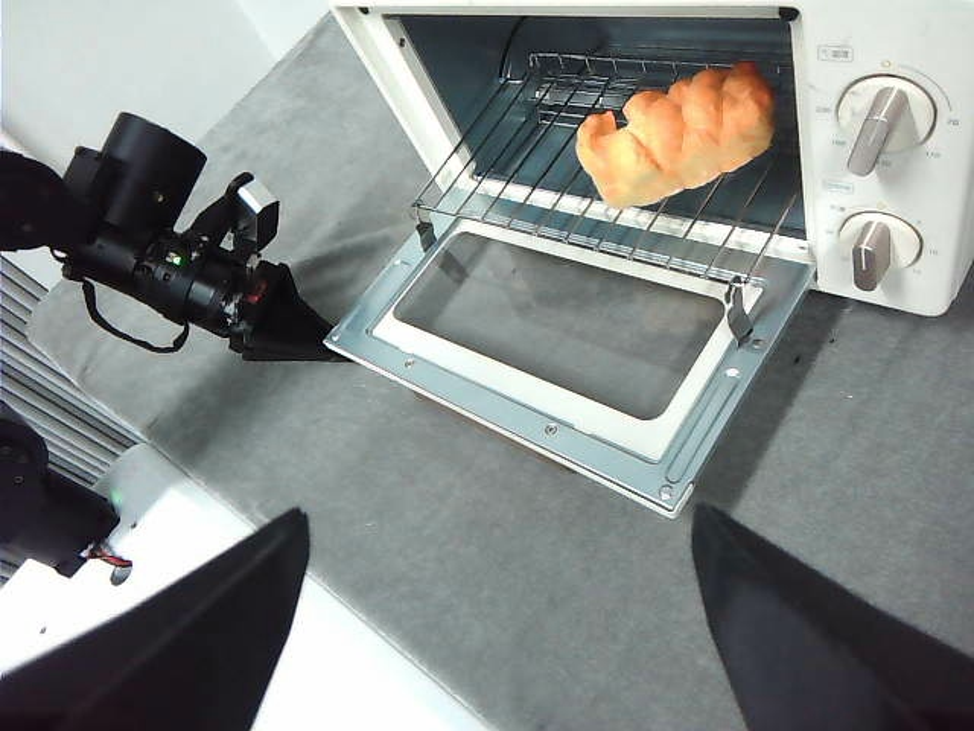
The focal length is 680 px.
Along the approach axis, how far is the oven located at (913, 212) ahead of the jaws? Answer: I'd say 20.5 centimeters.
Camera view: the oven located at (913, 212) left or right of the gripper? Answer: Right, judging by the image.
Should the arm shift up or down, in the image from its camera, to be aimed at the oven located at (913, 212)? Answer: Shift up, then it points at the oven located at (913, 212).
